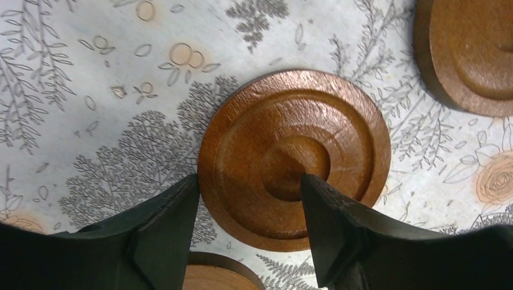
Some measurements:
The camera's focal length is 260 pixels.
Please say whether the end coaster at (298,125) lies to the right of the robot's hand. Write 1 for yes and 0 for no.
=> 1
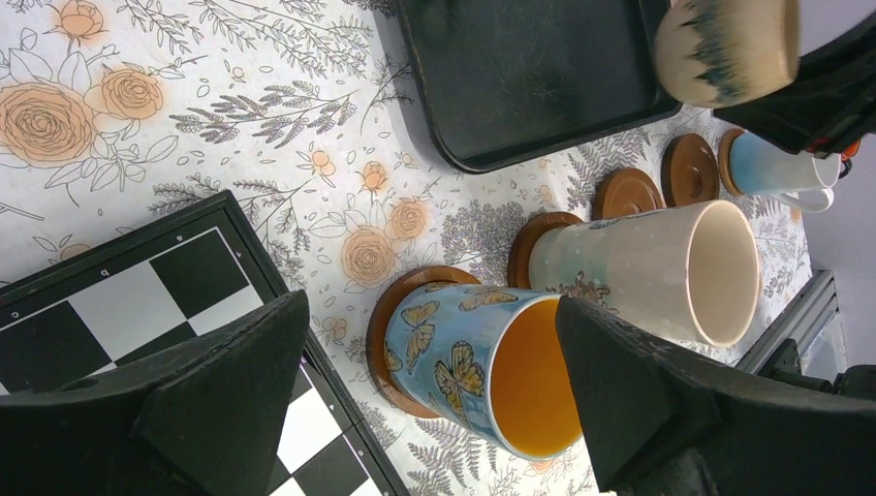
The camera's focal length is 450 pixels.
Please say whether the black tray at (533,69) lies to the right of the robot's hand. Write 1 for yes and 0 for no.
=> 1
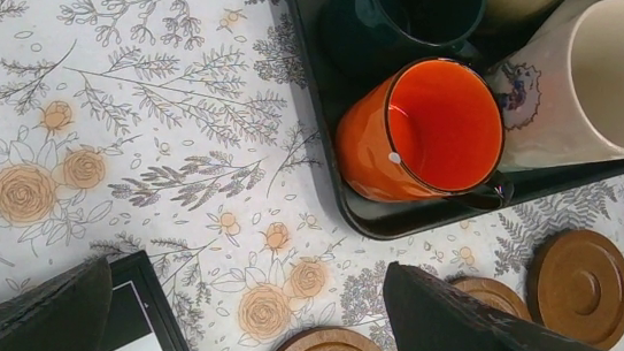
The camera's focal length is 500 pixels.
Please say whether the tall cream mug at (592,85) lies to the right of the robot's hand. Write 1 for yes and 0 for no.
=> 1
